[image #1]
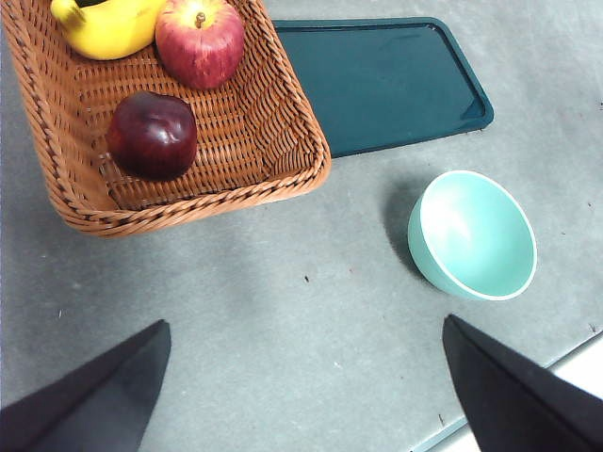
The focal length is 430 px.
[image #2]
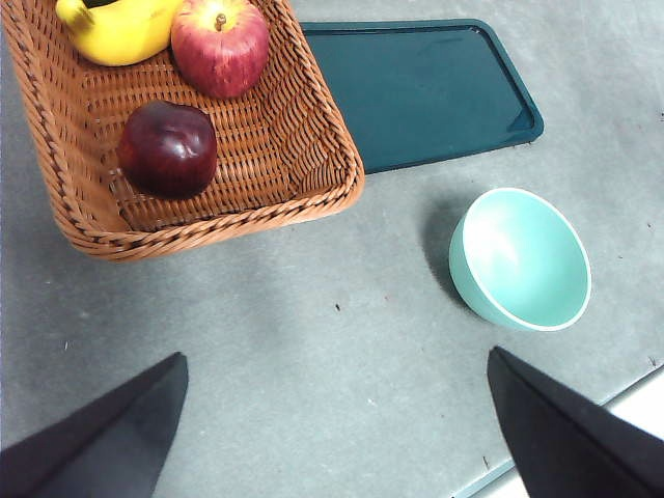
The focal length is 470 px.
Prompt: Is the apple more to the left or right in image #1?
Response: Left

